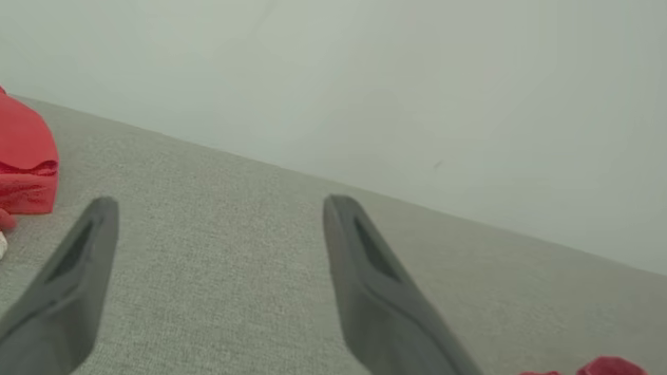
Operator: What's the distance to pixel (201,57) from the camera position?
Robot: 0.600 metres from the camera.
Operator: Estimate the distance from the camera to pixel (33,255).
Robot: 0.254 metres or so.
Operator: How much further away from here is pixel (627,176) than pixel (60,368)?
Robot: Depth difference is 0.671 metres.
Operator: How far into the scene is pixel (384,43), counting from the camera?
Robot: Estimated at 0.629 metres.
Operator: How far into the scene is pixel (33,204), counting from the camera?
Robot: 0.281 metres, roughly.
Operator: How distant is pixel (384,43) from pixel (60,368)?
Robot: I'd say 0.599 metres.
Operator: How much is the distance from pixel (664,231) to pixel (33,204)?
Robot: 0.797 metres
Operator: How far into the scene is pixel (664,231), counting from the camera?
Robot: Looks like 0.784 metres.
